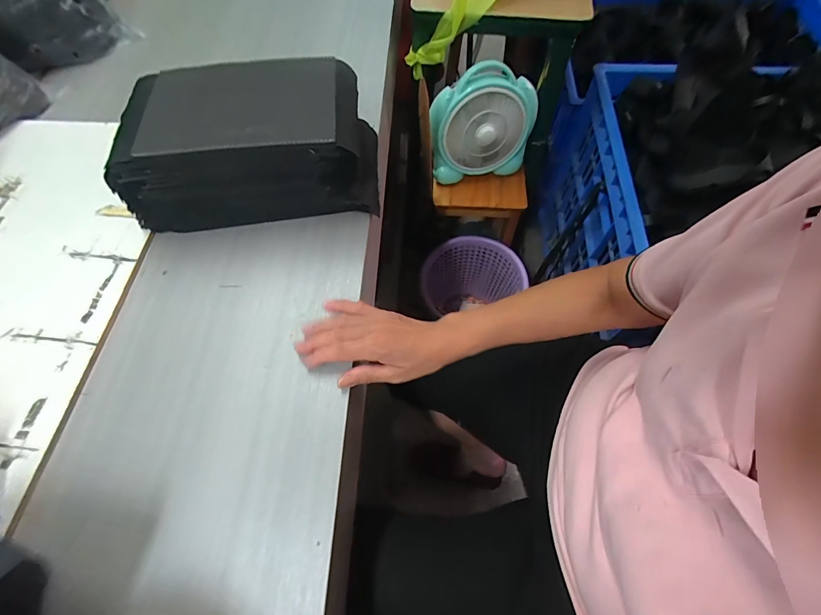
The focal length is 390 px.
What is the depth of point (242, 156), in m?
0.43
